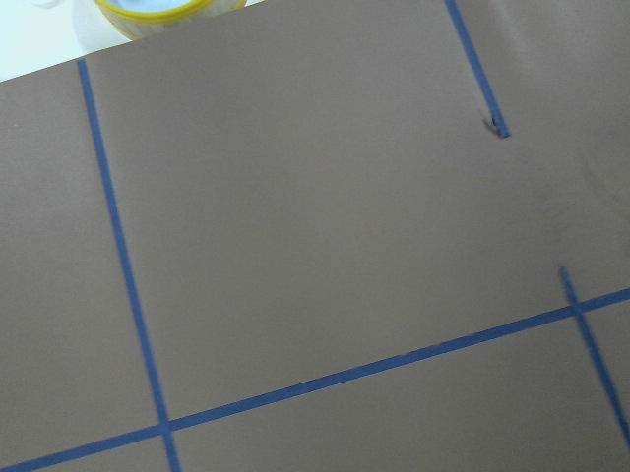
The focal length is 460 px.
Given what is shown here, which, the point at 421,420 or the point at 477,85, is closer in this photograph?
the point at 421,420

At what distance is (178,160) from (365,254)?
20.2 centimetres

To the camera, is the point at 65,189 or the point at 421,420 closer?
the point at 421,420

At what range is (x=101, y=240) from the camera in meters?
0.439

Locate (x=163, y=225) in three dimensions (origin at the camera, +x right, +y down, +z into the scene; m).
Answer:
(-0.145, -0.012, 0.437)

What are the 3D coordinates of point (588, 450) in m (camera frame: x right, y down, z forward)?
(0.229, 0.179, 0.383)

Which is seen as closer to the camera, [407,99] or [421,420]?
[421,420]

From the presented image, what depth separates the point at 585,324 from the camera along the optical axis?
39.8cm

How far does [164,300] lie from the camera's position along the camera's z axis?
1.400 ft

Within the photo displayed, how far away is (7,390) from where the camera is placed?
42.4 centimetres

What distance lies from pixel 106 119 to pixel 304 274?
252 millimetres

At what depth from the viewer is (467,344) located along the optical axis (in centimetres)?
40.2

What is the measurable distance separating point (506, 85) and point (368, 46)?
13.7 cm

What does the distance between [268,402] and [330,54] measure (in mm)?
336

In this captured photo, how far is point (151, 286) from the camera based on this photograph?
0.429 meters

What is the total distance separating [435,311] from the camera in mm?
409

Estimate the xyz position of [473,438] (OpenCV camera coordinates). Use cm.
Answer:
(13.5, 17.1, 39.1)

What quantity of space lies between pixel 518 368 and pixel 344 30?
357 millimetres

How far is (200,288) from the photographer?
42.6 cm

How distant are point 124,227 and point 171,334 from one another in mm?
113

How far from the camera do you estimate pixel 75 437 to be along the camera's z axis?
414mm
